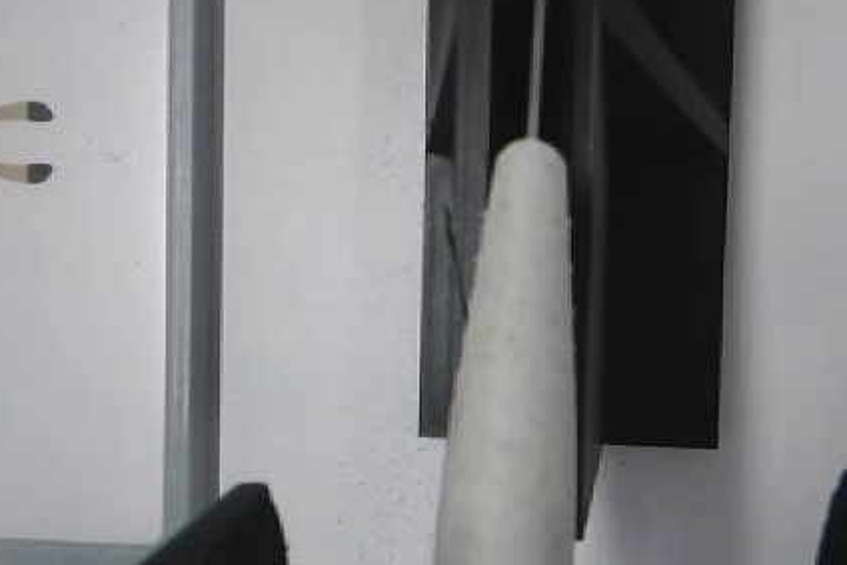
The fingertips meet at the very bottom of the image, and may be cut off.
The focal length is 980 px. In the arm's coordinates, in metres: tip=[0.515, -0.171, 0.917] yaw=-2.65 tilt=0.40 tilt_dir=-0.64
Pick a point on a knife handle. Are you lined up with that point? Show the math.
Knife handle: at (506, 508)
Spot straight below the gripper: (555, 558)
Gap right in the image ~ -0.005 m
Gap up in the image ~ 0.007 m
Image right, in the arm's axes = (cos(yaw), sin(yaw)) = (cos(-2.65), sin(-2.65)) = (-0.882, -0.472)
Image up, in the arm's axes = (-sin(yaw), cos(yaw)) = (0.472, -0.882)
Move = gap right * image right + gap up * image up = -0.005 * (-0.882, -0.472) + 0.007 * (0.472, -0.882) = (0.008, -0.004) m
Goal = tip + move = (0.515, -0.171) + (0.008, -0.004) = (0.523, -0.175) m
Length of the move = sqrt(0.008**2 + (-0.004)**2) = 0.009 m
Lined up (within 0.02 m)? 0.009 < 0.02, so yes
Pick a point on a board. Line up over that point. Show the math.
Board: at (194, 310)
Spot straight below the gripper: (555, 558)
Gap right in the image ~ -0.116 m
Gap up in the image ~ 0.028 m
Image right, in the arm's axes = (cos(yaw), sin(yaw)) = (cos(-2.65), sin(-2.65)) = (-0.882, -0.472)
Image up, in the arm's axes = (-sin(yaw), cos(yaw)) = (0.472, -0.882)
Move = gap right * image right + gap up * image up = -0.116 * (-0.882, -0.472) + 0.028 * (0.472, -0.882) = (0.116, 0.030) m
Goal = tip + move = (0.515, -0.171) + (0.116, 0.030) = (0.631, -0.141) m
Length of the move = sqrt(0.116**2 + 0.030**2) = 0.120 m
Already lined up (within 0.02 m)? 0.120 >= 0.02, so no
